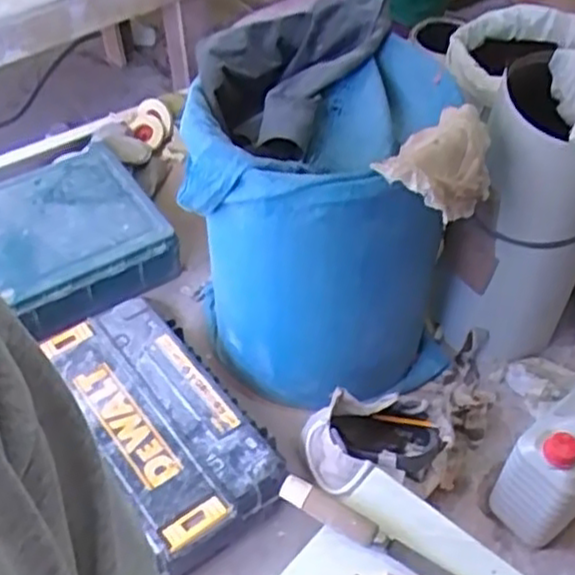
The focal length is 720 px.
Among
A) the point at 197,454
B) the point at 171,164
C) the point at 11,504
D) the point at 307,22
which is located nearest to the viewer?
the point at 11,504

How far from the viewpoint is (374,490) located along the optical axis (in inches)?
30.10

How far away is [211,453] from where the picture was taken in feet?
3.41

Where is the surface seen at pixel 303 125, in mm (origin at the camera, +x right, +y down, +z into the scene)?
(22, -214, 970)

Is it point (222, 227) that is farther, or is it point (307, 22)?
point (307, 22)

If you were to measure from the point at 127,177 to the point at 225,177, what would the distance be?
2.096 feet

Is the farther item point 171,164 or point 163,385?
point 171,164

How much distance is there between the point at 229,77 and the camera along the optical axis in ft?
3.42

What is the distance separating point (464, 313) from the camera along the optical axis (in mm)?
1230

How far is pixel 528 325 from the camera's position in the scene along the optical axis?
1227 millimetres

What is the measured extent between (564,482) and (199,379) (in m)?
0.55

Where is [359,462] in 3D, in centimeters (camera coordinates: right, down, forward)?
(10.0, 24.2, 98.9)

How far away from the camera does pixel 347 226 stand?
3.056ft

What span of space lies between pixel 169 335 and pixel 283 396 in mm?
214

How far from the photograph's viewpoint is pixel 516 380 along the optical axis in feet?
4.09

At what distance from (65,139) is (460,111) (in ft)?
3.92

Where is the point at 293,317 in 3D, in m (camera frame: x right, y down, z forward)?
(0.009, 0.045, 1.073)

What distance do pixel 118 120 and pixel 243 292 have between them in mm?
829

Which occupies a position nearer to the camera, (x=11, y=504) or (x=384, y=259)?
(x=11, y=504)

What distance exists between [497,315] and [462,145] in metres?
0.40

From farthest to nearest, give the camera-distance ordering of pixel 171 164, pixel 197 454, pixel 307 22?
pixel 171 164 > pixel 307 22 > pixel 197 454

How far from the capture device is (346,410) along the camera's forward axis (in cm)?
107.3

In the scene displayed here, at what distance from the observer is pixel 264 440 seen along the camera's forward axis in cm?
105.6
